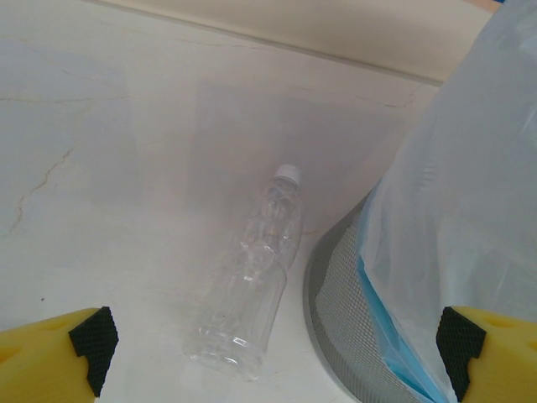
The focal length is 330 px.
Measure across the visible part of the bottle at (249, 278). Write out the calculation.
Actual size: about 20.7 cm
Opposite edges: (218, 370), (289, 165)
Size in the image = sqrt((289 - 218)^2 + (370 - 165)^2) = 217 px
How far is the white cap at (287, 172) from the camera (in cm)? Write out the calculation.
Actual size: about 2.6 cm
Opposite edges: (278, 168), (300, 177)
Size in the image = sqrt((300 - 278)^2 + (177 - 168)^2) = 24 px
Distance = focal length * actual size / size in the image = 330 * 2.6 / 24 = 35.8 cm
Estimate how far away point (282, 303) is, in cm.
32.3
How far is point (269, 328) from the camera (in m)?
0.26
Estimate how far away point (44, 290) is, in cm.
27.3
